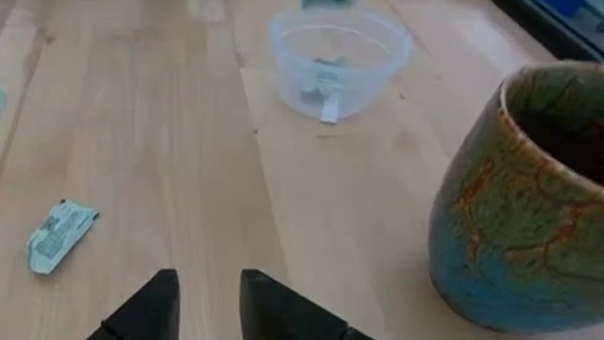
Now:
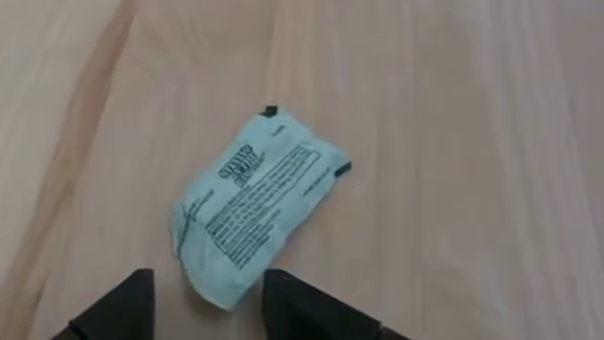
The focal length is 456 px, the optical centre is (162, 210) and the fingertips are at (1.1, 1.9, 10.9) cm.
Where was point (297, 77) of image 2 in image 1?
[76, 183]
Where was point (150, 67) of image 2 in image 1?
[10, 194]
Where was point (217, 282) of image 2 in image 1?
[42, 265]
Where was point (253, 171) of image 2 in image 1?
[55, 225]
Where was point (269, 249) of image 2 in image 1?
[64, 250]
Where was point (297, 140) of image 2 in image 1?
[73, 209]
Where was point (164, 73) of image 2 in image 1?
[17, 194]
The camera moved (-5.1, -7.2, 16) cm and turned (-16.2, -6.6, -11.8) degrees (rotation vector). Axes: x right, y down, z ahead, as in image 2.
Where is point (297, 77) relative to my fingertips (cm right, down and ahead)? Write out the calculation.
Same point in image 1: (76, 183)
Lens distortion: small
Corrected for the turn = (76, 183) rotated by (16.2, 6.6, 11.8) degrees = (147, 37)
Disparity in x = 147 - 297 = -150 px
Pixels from centre = 147 - 162 = -15 px
Depth = (focal length * move right - pixels from centre * move ahead) / disparity = (456 * (-5.1) - (-15) * 16) / (-150) = (-2325.6 - (-240)) / (-150) = -2085.6 / (-150) = 13.9 cm
Right of the camera = (x - centre x) * depth / focal length = (297 - 162) * 13.9 / 456 = 4.1 cm
Down from the camera = (y - centre y) * depth / focal length = (77 - 210) * 13.9 / 456 = -4.1 cm
Offset = (right, down, depth) - fingertips = (4.1, -4.1, 13.9) - (1.1, 1.9, 10.9) = (3.0, -6.0, 3.0) cm
Would closing now pinch that exact spot? no
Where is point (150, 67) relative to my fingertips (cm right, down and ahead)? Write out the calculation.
Same point in image 1: (10, 194)
Lens distortion: small
Corrected for the turn = (10, 194) rotated by (16.2, 6.6, 11.8) degrees = (79, 36)
Disparity in x = 79 - 150 = -71 px
Pixels from centre = 79 - 162 = -83 px
Depth = (focal length * move right - pixels from centre * move ahead) / disparity = (456 * (-5.1) - (-83) * 16) / (-71) = (-2325.6 - (-1328)) / (-71) = -997.6 / (-71) = 14.1 cm
Right of the camera = (x - centre x) * depth / focal length = (150 - 162) * 14.1 / 456 = -0.4 cm
Down from the camera = (y - centre y) * depth / focal length = (67 - 210) * 14.1 / 456 = -4.4 cm
Offset = (right, down, depth) - fingertips = (-0.4, -4.4, 14.1) - (1.1, 1.9, 10.9) = (-1.5, -6.3, 3.2) cm
Would closing now pinch that exact spot? no
